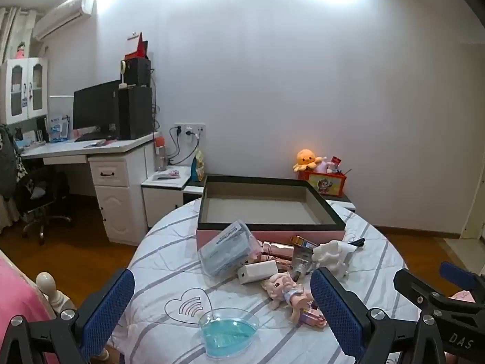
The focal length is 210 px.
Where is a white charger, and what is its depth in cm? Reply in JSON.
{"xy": [259, 271], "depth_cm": 29.0}
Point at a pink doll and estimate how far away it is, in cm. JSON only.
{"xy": [280, 286], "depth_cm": 26.4}
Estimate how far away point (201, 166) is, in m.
1.511
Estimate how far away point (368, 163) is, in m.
1.410
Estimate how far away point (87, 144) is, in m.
1.276
